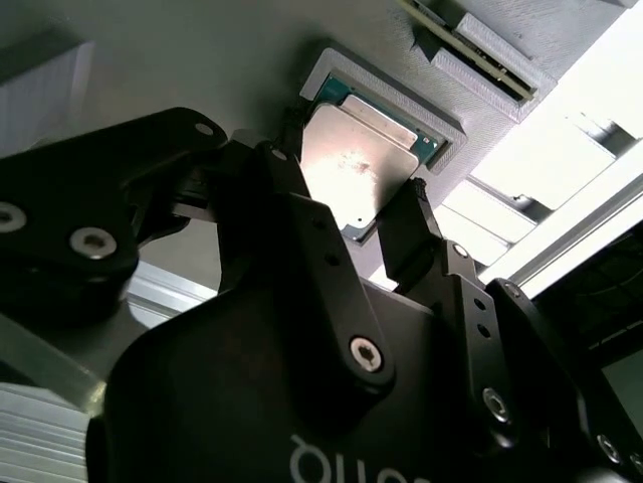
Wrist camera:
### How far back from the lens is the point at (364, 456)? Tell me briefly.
The depth of the point at (364, 456) is 2.4 inches.

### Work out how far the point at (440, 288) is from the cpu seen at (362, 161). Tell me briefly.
The Euclidean distance from the point at (440, 288) to the cpu seen at (362, 161) measures 2.3 inches.

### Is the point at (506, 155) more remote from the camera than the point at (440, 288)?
Yes.

